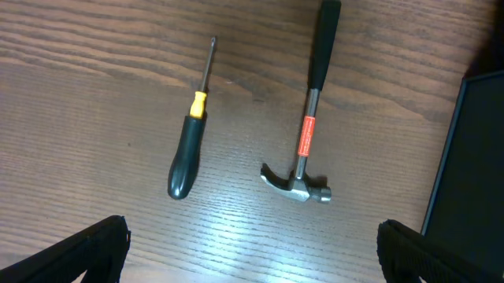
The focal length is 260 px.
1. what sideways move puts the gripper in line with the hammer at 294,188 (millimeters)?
right: 37 millimeters
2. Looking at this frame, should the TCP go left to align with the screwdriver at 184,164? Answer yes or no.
yes
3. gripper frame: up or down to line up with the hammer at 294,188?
down
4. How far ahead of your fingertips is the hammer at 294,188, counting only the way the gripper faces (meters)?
0.117 meters
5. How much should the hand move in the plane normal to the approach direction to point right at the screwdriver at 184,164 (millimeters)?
left: 61 millimeters / down: 47 millimeters
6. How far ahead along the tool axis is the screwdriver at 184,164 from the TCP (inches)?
4.9 inches
